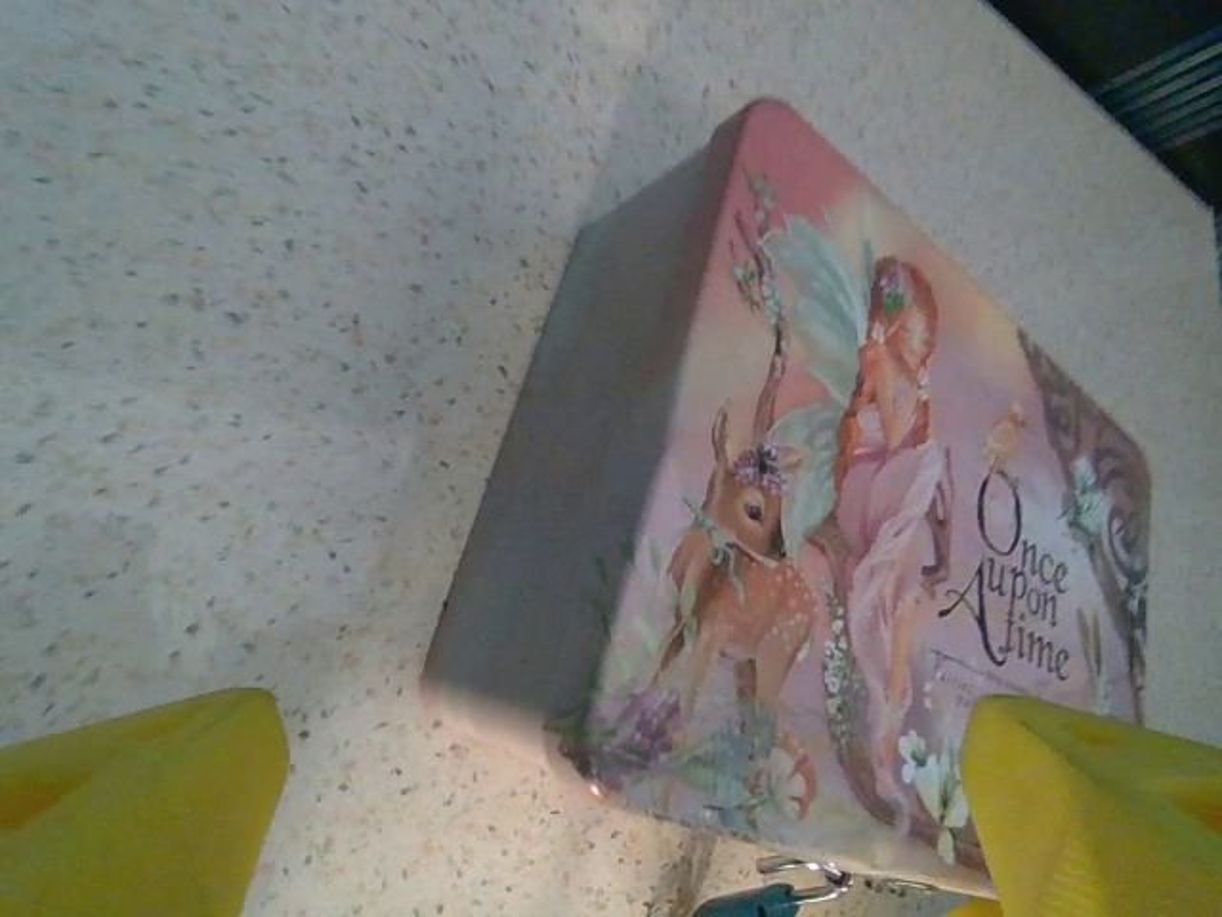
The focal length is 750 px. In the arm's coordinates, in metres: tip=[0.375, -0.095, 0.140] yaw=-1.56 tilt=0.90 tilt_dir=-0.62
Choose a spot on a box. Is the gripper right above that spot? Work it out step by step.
Box: pixel (804, 507)
Spot straight below the gripper: (333, 667)
Gap right in the picture ≈ 0.084 m
Gap up in the picture ≈ 0.040 m
Picture right, in the arm's axes = (cos(yaw), sin(yaw)) = (cos(-1.56), sin(-1.56)) = (0.011, -1.000)
Picture up, in the arm's axes = (-sin(yaw), cos(yaw)) = (1.000, 0.011)
Move = gap right × picture right + gap up × picture up = 0.084 × (0.011, -1.000) + 0.040 × (1.000, 0.011) = (0.041, -0.084) m
Goal = tip + move = (0.375, -0.095) + (0.041, -0.084) = (0.416, -0.179) m
Length of the move = √(0.041² + (-0.084)²) = 0.093 m
Lined up (within 0.02 m)? 0.093 ≥ 0.02, so no
